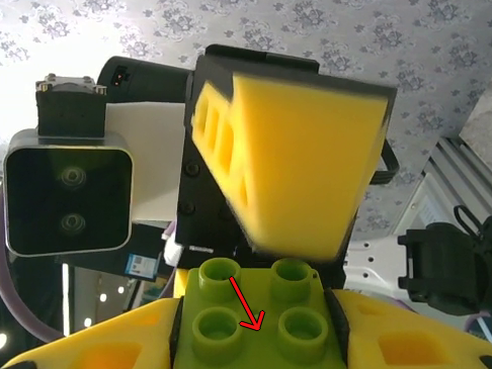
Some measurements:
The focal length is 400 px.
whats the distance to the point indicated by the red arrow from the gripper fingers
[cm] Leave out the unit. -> 1.6
